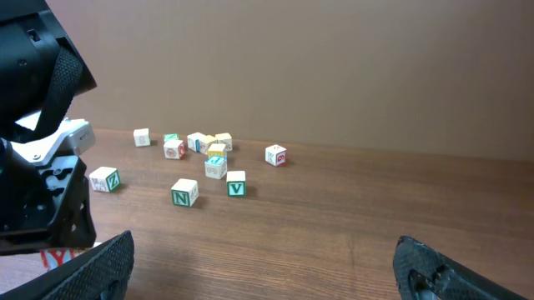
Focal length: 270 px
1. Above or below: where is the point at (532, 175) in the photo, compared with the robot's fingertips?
above
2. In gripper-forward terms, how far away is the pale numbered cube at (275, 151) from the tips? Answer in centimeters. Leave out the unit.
41.0
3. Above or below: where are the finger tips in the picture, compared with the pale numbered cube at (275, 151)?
below
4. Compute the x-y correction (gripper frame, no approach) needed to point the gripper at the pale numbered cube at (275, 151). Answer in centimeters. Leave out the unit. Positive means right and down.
1.9, 15.2
